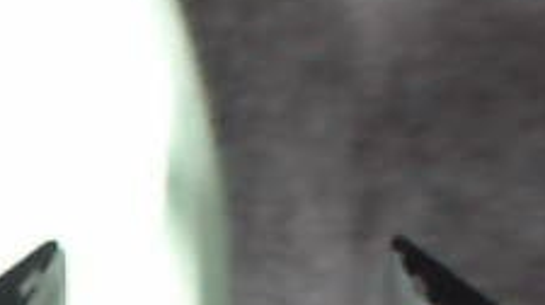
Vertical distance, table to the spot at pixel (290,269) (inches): 0.0
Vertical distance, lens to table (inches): 5.4
